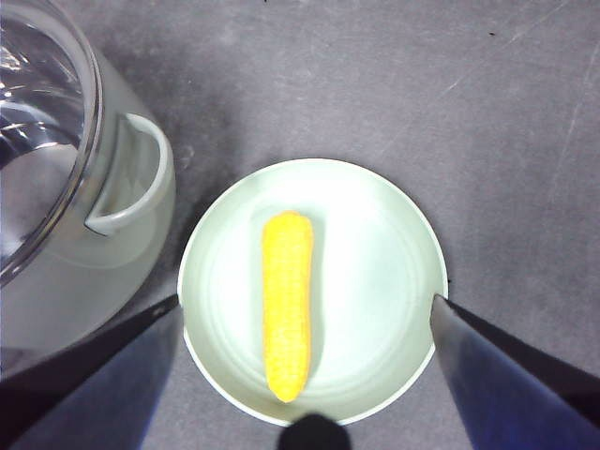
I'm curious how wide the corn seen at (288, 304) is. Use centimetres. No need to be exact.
3 centimetres wide.
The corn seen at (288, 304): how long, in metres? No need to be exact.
I'd say 0.14 metres.
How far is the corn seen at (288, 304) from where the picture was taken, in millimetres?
Roughly 299 millimetres.
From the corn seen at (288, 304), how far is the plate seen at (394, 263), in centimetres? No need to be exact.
roughly 10 centimetres
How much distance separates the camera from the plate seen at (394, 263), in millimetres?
Maybe 339 millimetres.
